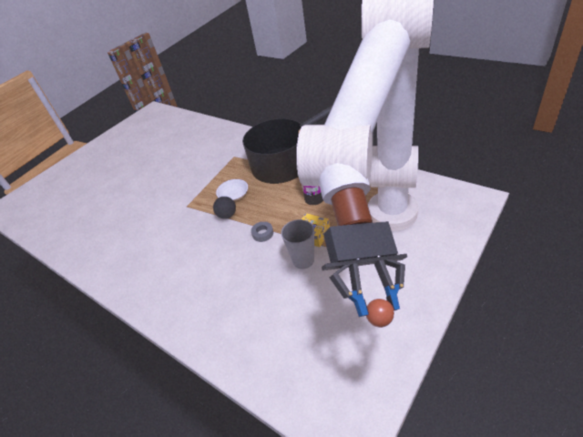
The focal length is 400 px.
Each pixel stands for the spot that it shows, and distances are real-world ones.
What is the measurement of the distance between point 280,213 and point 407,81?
21.52 inches

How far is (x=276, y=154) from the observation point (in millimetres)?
1185

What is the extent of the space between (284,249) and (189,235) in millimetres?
295

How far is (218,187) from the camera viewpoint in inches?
51.19

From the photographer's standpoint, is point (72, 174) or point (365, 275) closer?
point (365, 275)

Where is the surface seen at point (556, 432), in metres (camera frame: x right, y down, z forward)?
(0.825, 0.669, 1.258)

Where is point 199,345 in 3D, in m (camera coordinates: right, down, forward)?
(-0.204, 0.283, 0.899)

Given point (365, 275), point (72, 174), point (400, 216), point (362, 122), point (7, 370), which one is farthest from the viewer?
point (7, 370)

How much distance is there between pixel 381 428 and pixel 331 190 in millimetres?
445

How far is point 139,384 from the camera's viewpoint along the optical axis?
158.5cm

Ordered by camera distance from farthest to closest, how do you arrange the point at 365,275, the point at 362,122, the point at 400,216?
the point at 400,216
the point at 365,275
the point at 362,122

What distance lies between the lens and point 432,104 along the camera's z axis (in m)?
2.72

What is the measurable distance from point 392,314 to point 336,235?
0.436ft

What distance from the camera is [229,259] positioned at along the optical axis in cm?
107.1

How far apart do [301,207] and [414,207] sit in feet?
1.03

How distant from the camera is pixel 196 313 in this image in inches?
37.86

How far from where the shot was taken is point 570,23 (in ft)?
6.34

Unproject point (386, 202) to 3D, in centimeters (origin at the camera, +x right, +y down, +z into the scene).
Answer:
(24.1, -4.0, 102.3)

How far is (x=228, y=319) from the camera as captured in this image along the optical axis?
0.94 metres

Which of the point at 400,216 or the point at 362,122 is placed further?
the point at 400,216

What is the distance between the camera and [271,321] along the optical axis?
91.4 cm

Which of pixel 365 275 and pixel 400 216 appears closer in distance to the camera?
pixel 365 275

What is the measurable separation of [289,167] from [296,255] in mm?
361
